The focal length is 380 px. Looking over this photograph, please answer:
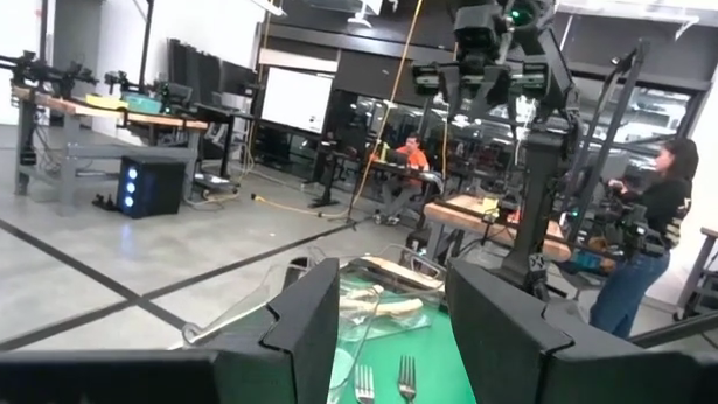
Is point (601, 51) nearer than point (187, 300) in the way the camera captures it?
No

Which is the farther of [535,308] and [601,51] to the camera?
[601,51]

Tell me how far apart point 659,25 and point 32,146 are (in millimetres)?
6104

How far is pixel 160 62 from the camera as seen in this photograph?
13.028 ft

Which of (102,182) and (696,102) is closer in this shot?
(102,182)

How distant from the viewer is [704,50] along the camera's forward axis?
12.976ft

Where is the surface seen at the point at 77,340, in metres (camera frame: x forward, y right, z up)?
(1.602, -1.217, -0.598)

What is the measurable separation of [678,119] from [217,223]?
488.2 centimetres

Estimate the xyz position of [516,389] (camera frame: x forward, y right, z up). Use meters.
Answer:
(0.067, 0.028, -0.034)

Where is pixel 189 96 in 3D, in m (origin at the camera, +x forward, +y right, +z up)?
(3.447, -1.545, 0.964)

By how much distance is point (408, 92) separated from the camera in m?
4.720

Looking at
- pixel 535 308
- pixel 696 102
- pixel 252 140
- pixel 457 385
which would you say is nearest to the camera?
pixel 535 308

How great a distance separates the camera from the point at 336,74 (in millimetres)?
5034

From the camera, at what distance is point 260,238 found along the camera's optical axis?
3.249 m

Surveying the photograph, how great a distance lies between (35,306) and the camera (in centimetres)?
175.5

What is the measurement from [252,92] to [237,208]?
1298 millimetres

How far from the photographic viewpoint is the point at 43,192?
310.4 cm

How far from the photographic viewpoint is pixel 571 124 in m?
0.658

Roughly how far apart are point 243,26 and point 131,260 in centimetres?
380.8

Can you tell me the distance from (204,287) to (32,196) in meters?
1.906

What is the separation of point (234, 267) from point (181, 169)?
3.839 feet

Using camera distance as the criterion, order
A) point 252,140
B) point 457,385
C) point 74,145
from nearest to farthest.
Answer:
point 457,385
point 74,145
point 252,140

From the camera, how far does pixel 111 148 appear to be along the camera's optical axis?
9.730ft
